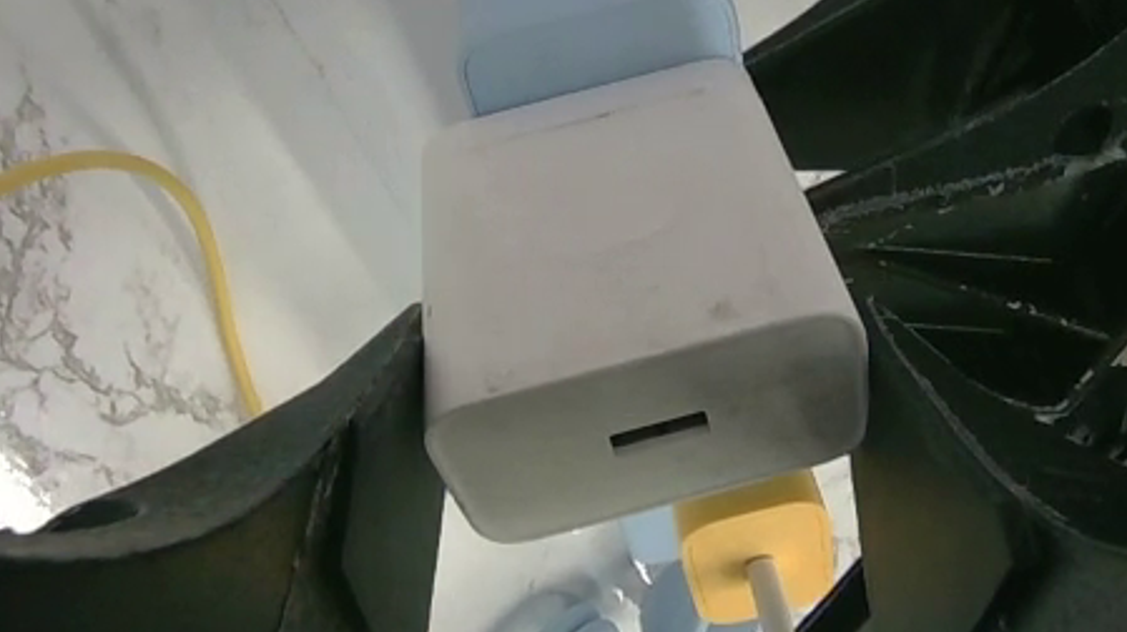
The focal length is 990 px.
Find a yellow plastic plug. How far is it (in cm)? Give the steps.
Pixel: (771, 520)
Opposite edges: (686, 570), (829, 532)
Apparent span = sqrt((829 - 686)^2 + (570 - 532)^2) = 148 px
Physical span ≈ 2.6 cm
Distance from the camera = focal length * physical span / apparent span = 990 * 2.6 / 148 = 17.4 cm
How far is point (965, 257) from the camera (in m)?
0.173
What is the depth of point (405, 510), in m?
0.105
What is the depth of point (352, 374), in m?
0.111
